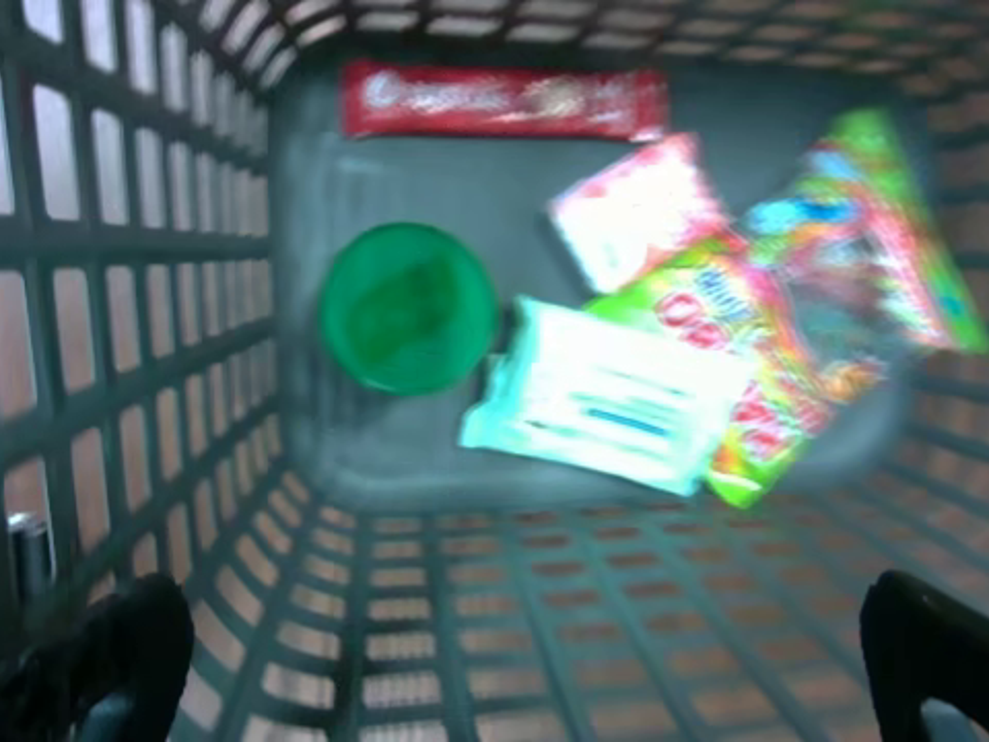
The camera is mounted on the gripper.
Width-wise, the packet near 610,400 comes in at 2.9 in.
